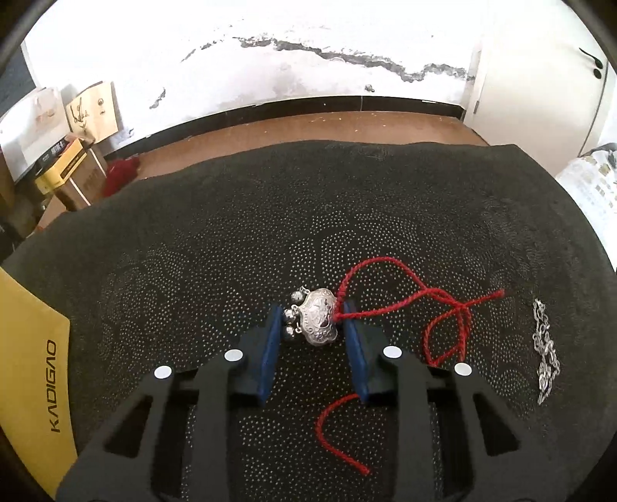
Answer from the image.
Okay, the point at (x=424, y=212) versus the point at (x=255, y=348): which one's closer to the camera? The point at (x=255, y=348)
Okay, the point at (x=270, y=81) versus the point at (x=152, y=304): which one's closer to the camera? The point at (x=152, y=304)
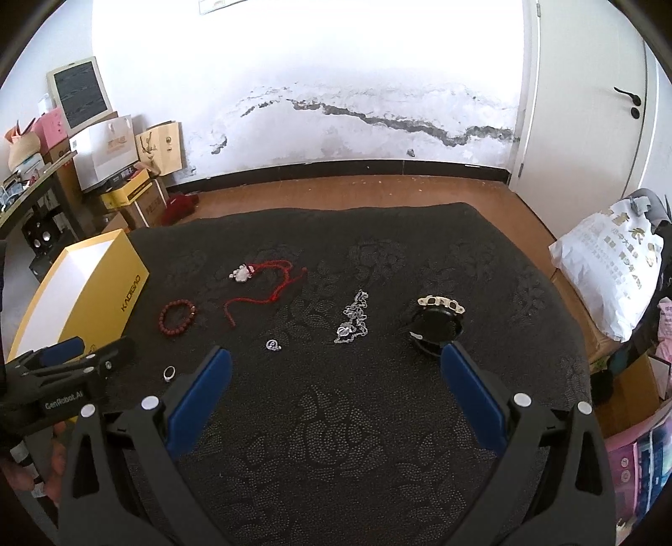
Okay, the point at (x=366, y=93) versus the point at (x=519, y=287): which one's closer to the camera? The point at (x=519, y=287)
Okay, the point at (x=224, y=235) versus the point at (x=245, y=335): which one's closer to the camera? The point at (x=245, y=335)
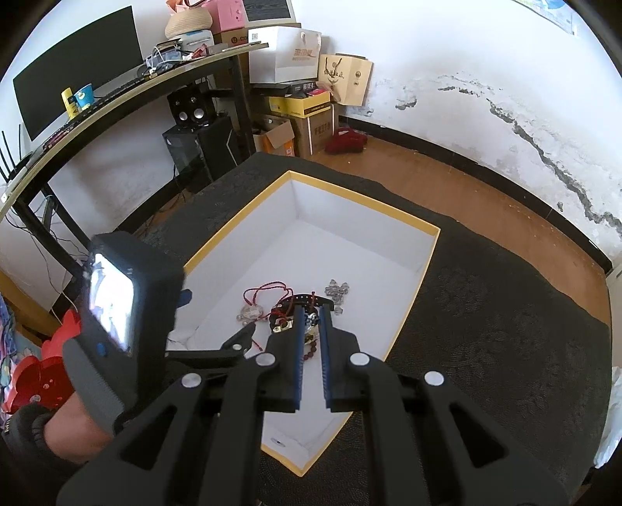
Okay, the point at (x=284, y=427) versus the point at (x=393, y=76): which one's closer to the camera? The point at (x=284, y=427)
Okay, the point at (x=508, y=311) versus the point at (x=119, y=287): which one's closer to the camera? The point at (x=119, y=287)
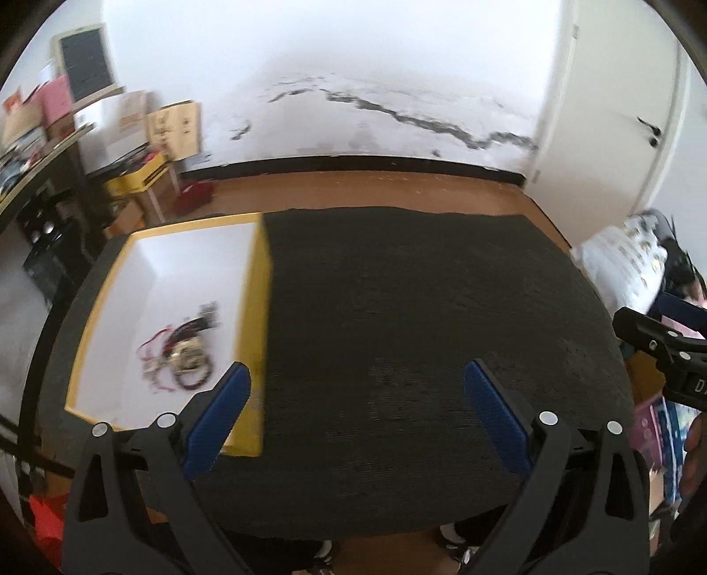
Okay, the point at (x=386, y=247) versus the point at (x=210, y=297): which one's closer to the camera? The point at (x=210, y=297)
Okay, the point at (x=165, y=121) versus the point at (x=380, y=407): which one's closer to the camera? The point at (x=380, y=407)
